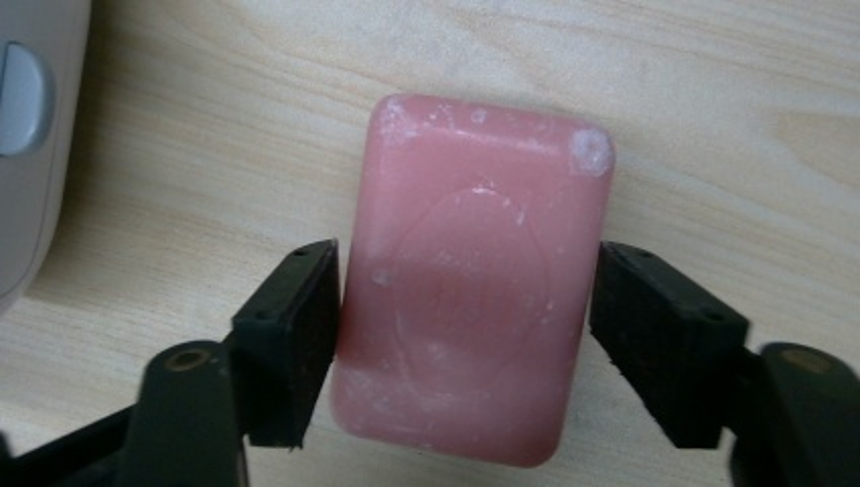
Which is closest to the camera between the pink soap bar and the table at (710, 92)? The pink soap bar.
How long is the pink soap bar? 6.7 cm.
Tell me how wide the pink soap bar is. 4.6 cm.
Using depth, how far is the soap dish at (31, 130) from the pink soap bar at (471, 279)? 9.7 cm.
